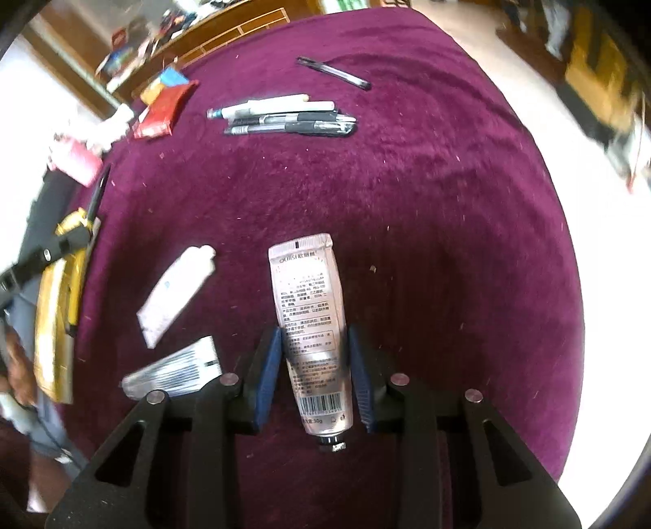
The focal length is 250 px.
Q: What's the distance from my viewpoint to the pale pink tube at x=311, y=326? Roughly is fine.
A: Around 12cm.
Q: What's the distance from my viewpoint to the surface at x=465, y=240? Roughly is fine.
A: Around 13cm.
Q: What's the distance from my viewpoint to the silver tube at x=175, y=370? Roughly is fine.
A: Around 15cm.
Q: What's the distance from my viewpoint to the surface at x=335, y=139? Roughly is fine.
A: Around 18cm.
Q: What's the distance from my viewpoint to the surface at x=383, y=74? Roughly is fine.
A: Around 20cm.
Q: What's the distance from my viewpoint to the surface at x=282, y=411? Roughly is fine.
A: Around 13cm.
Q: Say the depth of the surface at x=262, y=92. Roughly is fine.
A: 25cm.
